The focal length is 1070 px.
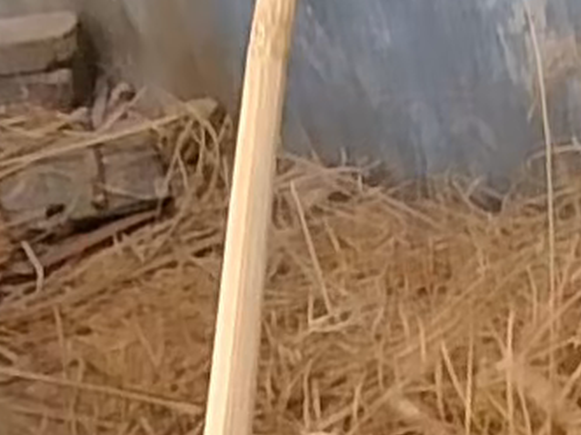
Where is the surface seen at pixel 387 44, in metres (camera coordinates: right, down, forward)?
(0.120, -0.215, 1.317)

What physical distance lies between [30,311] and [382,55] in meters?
0.56

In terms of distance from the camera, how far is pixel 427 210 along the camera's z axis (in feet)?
4.23

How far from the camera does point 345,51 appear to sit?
139.7 cm

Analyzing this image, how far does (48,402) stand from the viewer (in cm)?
126.1

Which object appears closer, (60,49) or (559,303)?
(559,303)

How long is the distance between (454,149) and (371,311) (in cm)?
28.2

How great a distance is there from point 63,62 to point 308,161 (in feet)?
1.79

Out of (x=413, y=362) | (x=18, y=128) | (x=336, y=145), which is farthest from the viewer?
(x=18, y=128)

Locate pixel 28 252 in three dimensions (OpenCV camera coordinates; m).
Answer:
(-0.359, 0.048, 1.494)

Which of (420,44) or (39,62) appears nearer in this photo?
(420,44)

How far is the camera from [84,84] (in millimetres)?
1836

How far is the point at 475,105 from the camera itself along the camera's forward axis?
1.25m

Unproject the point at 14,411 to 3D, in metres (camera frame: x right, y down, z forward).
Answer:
(-0.318, 0.225, 1.258)

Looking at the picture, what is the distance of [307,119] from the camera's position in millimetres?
1480

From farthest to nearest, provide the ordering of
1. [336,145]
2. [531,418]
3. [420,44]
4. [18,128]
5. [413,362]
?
[18,128], [336,145], [420,44], [413,362], [531,418]

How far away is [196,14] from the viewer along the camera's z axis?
63.28 inches

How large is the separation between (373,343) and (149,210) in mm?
543

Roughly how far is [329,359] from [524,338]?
0.899ft

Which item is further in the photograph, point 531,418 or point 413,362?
point 413,362

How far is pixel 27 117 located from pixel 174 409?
765mm

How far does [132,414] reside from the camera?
1.21 m

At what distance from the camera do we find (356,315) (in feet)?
3.78
